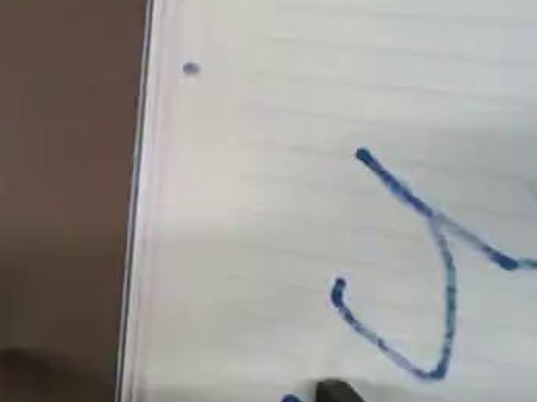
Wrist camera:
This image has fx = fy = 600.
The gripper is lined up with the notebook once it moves 5.9 centimeters right and 4.9 centimeters up.
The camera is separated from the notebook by 13.6 centimeters.
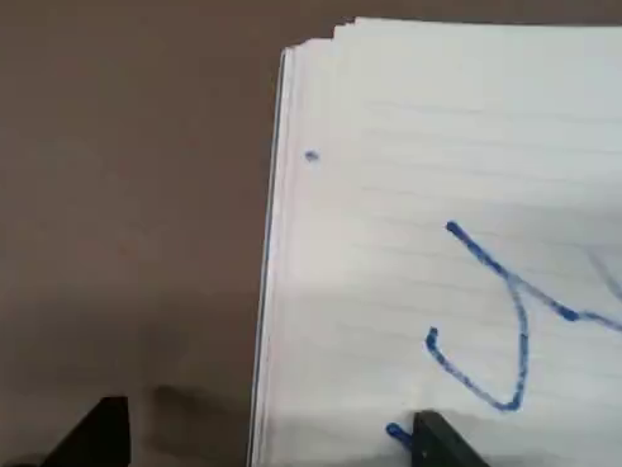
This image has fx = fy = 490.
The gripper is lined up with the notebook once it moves 5.9 centimeters right and 4.9 centimeters up.
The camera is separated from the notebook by 13.6 centimeters.
